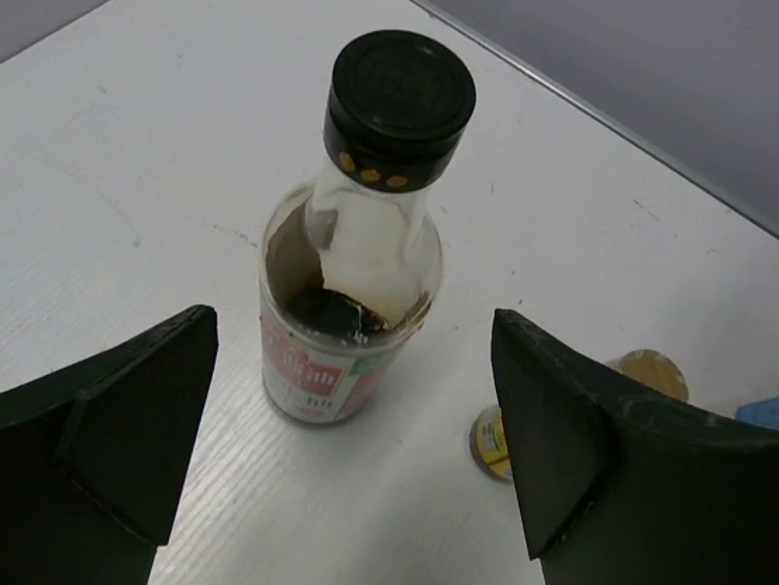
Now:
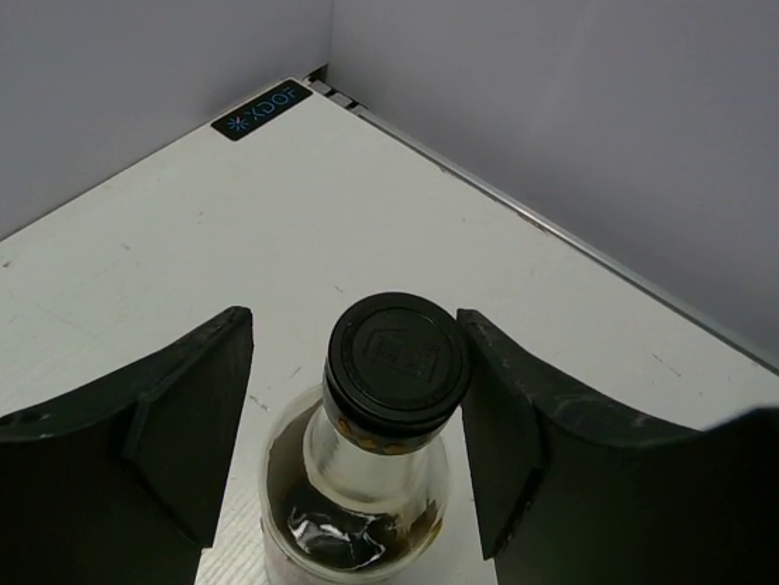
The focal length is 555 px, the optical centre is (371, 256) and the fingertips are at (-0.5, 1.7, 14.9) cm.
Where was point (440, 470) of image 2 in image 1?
[433, 264]
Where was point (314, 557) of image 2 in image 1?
[315, 322]
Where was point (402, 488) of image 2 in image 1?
[399, 255]
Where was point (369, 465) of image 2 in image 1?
[372, 219]
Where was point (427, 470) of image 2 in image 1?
[421, 255]
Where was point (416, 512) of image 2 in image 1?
[410, 298]
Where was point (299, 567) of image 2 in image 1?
[299, 341]
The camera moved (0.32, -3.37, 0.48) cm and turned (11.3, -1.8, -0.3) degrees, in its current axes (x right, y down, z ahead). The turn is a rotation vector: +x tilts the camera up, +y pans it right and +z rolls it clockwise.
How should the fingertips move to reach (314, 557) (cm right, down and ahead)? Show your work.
Match in image 1: (315, 322)
Lens distortion: small
With the camera's turn undone = (315, 322) rotated by (-11.3, 1.8, 0.3) degrees = (330, 437)
Shift in y = 437 - 557 = -120 px
Pixels from centre = 437 - 256 = 181 px
Depth = (focal length * move down - pixels from centre * move ahead) / shift = (555 * (-3.37) - 181 * 0.48) / (-120) = (-1870.35 - 86.88) / (-120) = -1957.23 / (-120) = 16.3 cm
Right of the camera = (x - centre x) * depth / focal length = (314 - 371) * 16.3 / 555 = -1.7 cm
Down from the camera = (y - centre y) * depth / focal length = (557 - 256) * 16.3 / 555 = 8.8 cm
From the fingertips = (right, down, depth) - fingertips = (-1.7, 8.8, 16.3) - (-0.5, 1.7, 14.9) = (-1.2, 7.1, 1.4) cm
Between the fingers? no
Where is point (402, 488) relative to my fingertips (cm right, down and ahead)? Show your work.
Match in image 1: (399, 255)
Lens distortion: small
With the camera's turn undone = (399, 255) rotated by (-11.3, 1.8, 0.3) degrees = (417, 366)
Shift in y = 366 - 488 = -122 px
Pixels from centre = 366 - 256 = 110 px
Depth = (focal length * move down - pixels from centre * move ahead) / shift = (555 * (-3.37) - 110 * 0.48) / (-122) = (-1870.35 - 52.8) / (-122) = -1923.15 / (-122) = 15.8 cm
Right of the camera = (x - centre x) * depth / focal length = (402 - 371) * 15.8 / 555 = 0.9 cm
Down from the camera = (y - centre y) * depth / focal length = (488 - 256) * 15.8 / 555 = 6.6 cm
From the fingertips = (right, down, depth) - fingertips = (0.9, 6.6, 15.8) - (-0.5, 1.7, 14.9) = (1.4, 4.9, 0.9) cm
Between the fingers? no
